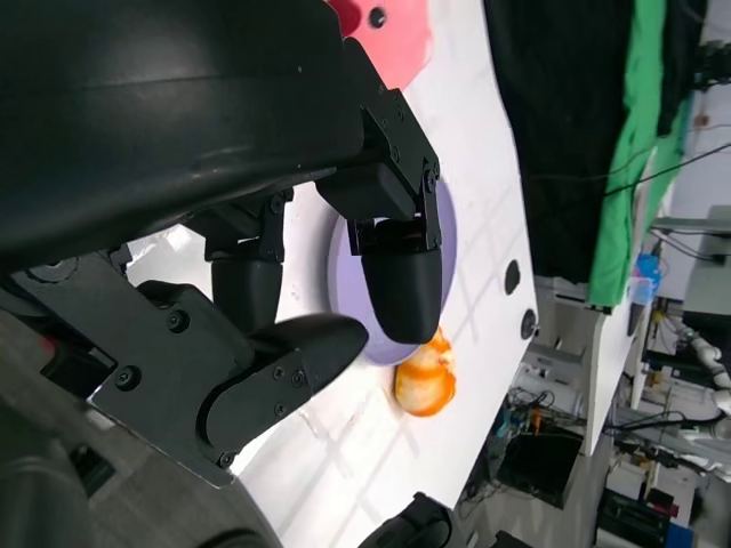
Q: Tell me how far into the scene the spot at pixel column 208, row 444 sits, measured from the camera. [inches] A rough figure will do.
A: Roughly 3in.
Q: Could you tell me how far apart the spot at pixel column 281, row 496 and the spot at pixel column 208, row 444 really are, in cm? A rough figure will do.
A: Around 33cm.
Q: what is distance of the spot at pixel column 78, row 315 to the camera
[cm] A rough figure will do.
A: About 7cm from the camera.
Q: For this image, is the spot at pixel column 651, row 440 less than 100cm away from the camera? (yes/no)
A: No
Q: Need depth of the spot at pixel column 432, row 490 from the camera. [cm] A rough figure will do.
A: I'd say 62cm.
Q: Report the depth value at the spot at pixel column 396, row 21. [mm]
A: I'd estimate 255mm.
